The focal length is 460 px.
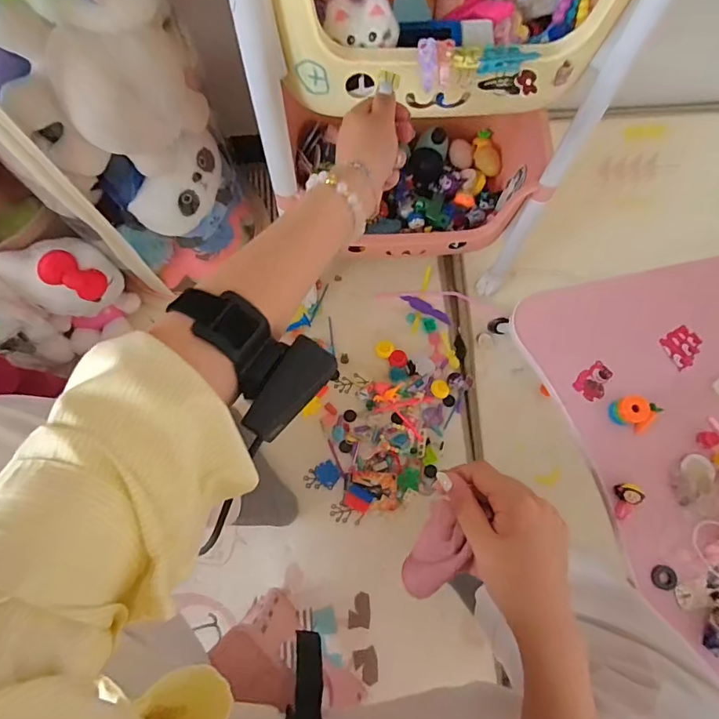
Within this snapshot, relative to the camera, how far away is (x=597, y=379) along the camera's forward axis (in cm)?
53.7

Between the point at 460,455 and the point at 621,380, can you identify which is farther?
the point at 460,455

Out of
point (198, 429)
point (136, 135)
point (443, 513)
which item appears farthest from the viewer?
point (136, 135)

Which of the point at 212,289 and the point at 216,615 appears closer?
the point at 212,289

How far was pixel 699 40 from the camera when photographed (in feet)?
2.467

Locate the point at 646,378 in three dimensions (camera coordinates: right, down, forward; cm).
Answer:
(33.5, 2.3, 53.5)

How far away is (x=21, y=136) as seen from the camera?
47.0cm

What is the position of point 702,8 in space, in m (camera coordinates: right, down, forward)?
(0.525, -0.537, 0.721)

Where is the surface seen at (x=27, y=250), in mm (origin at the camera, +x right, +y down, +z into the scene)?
(-484, -158, 691)

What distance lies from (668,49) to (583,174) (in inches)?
8.41

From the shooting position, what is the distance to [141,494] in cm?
21.2

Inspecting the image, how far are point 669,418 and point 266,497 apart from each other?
0.530 metres

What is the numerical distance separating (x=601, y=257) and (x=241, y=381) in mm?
970

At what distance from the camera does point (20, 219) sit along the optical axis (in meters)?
0.732

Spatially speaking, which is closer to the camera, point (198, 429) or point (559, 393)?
point (198, 429)

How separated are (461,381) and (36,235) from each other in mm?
708

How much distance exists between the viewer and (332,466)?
76.3cm

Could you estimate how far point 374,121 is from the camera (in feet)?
1.251

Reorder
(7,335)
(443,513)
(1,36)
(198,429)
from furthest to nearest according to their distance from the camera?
(7,335) → (1,36) → (443,513) → (198,429)

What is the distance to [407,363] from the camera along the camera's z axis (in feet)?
2.609

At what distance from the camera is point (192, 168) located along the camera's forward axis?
0.593 m

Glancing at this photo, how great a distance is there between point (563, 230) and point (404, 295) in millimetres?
395

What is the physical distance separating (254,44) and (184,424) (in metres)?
0.361
